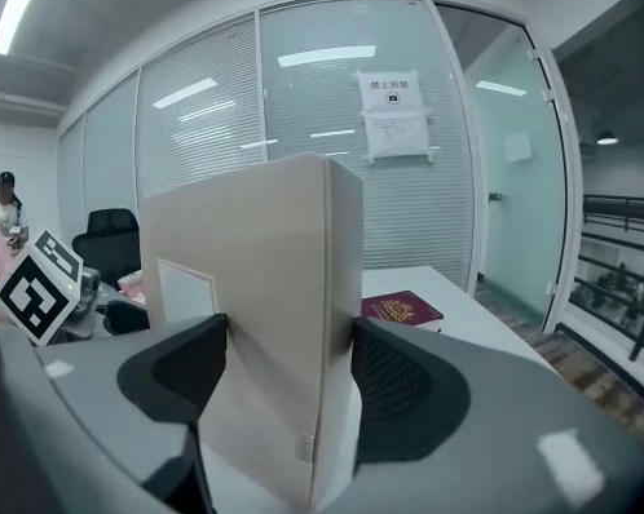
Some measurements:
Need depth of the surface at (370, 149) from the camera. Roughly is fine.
85 cm.
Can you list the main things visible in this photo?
There is a beige box-like object held by a gripper, a dark red booklet, a white table, a black office chair, a cube with black-and-white markers, and glass partitions with a door.
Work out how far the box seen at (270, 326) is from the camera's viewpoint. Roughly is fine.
8 cm.
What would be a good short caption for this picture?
Gripper holding a beige box-like object in an office
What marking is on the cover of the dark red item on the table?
It has an ornate gold-coloured emblem on its cover.
